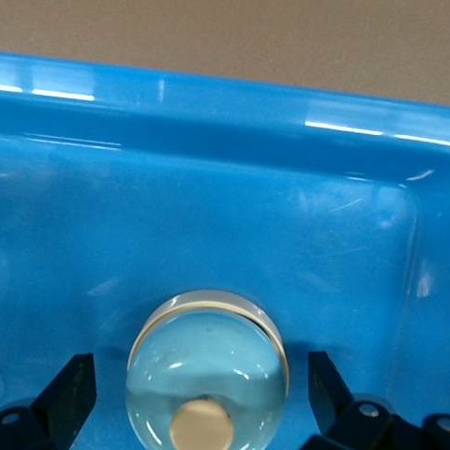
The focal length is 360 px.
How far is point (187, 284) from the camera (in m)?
0.15
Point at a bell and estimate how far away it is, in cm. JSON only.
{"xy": [206, 378], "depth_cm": 11.8}
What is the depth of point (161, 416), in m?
0.12
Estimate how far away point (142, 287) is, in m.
0.15
